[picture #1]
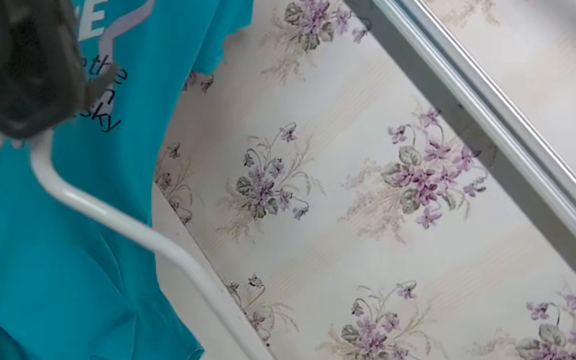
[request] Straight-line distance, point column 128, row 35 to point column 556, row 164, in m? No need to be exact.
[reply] 0.40
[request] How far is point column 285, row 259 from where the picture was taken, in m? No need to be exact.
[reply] 0.66
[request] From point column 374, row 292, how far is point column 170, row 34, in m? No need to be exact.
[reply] 0.38
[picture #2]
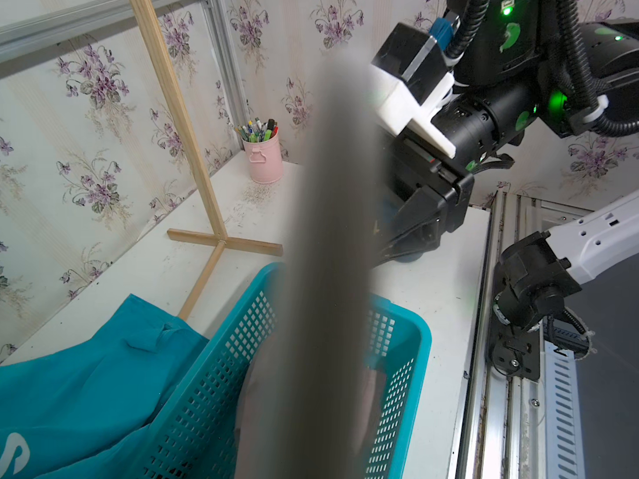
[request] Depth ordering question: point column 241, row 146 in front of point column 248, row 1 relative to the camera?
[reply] no
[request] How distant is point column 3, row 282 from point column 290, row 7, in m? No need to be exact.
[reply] 0.75
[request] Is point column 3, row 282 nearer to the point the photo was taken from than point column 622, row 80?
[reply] no
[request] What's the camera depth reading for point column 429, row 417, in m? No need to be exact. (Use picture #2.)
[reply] 0.42
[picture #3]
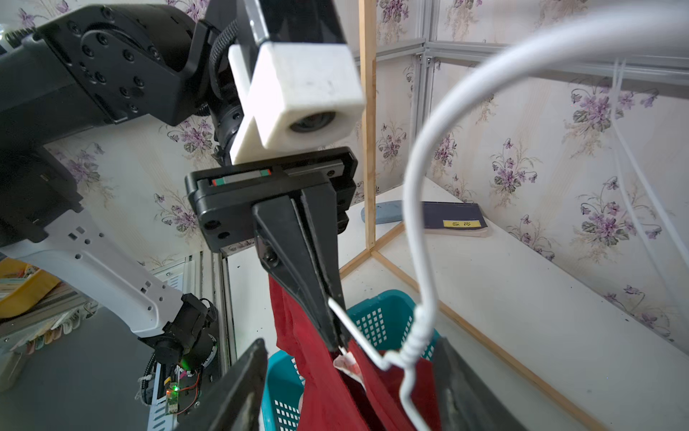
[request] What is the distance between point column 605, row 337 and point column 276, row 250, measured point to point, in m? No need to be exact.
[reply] 0.62
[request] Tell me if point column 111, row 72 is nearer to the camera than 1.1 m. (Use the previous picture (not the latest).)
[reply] yes
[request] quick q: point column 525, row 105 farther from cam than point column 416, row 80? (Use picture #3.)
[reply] no
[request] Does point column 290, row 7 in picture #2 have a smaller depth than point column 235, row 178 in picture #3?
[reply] no
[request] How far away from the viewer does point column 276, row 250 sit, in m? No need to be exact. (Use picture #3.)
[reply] 0.13
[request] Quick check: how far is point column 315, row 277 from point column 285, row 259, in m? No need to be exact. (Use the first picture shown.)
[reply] 0.05
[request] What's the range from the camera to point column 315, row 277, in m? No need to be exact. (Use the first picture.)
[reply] 0.65
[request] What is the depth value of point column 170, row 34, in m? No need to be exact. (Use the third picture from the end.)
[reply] 0.42
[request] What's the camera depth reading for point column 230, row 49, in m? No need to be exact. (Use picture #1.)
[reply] 0.66
